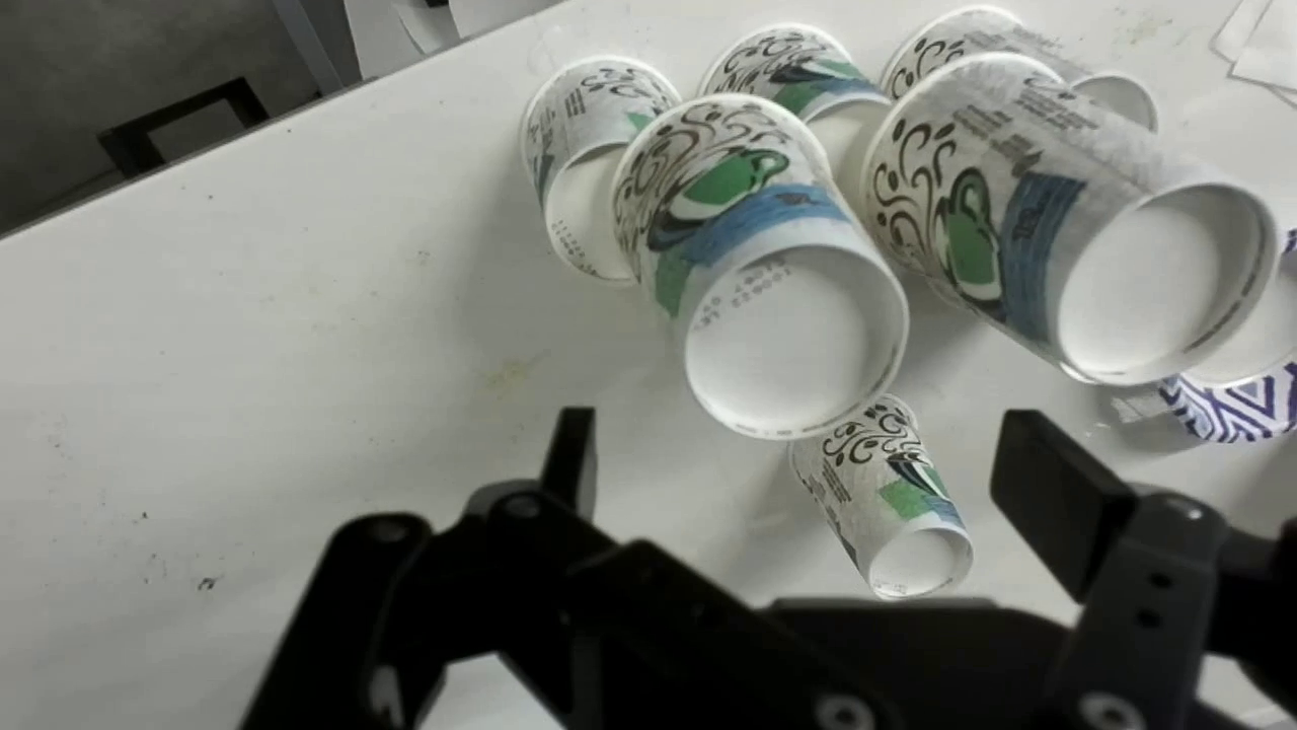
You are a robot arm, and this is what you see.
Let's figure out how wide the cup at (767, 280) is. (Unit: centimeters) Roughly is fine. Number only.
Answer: 6
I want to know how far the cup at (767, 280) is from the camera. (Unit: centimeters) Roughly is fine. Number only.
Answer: 19
